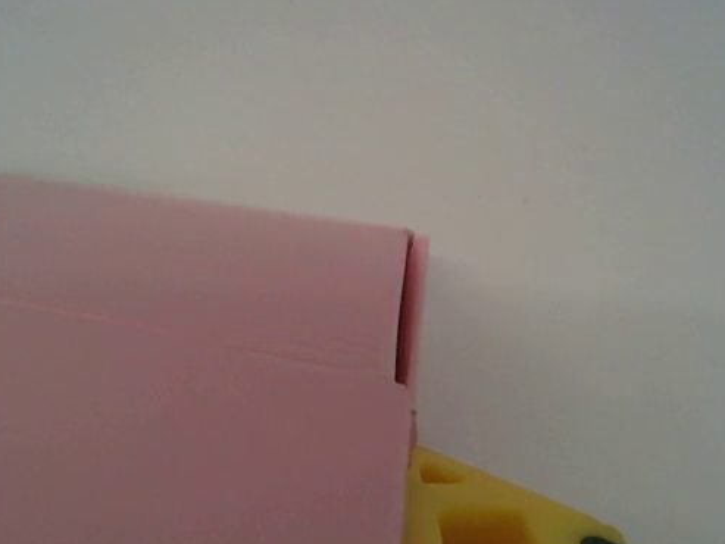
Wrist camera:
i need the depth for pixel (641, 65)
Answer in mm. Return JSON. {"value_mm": 311}
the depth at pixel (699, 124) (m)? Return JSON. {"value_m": 0.275}
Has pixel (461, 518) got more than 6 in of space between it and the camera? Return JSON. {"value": false}
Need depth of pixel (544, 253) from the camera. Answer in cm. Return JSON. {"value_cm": 21.3}
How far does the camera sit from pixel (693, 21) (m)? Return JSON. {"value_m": 0.351}
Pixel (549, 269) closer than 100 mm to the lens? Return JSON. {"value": false}
